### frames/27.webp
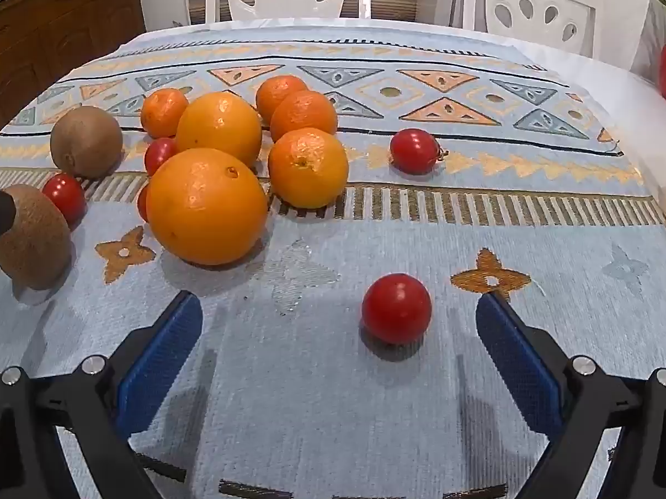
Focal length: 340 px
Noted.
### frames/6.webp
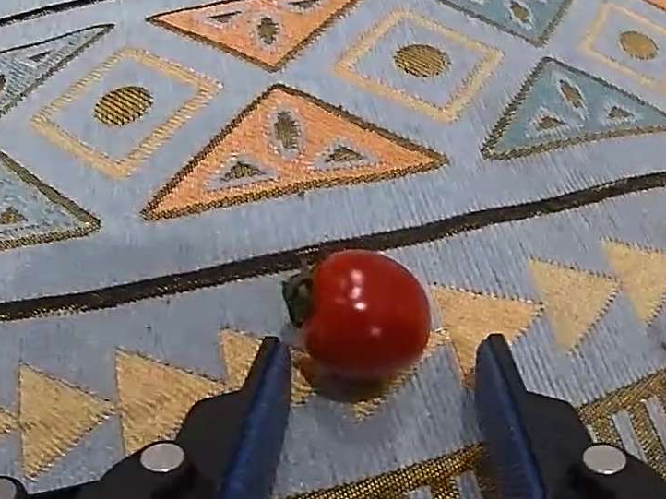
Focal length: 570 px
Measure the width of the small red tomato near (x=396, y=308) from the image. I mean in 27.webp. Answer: around 2.8 cm
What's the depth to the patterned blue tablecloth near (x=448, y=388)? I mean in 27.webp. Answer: around 11.9 cm
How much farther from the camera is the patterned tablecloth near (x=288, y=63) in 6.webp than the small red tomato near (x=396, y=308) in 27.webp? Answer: 5.9 cm
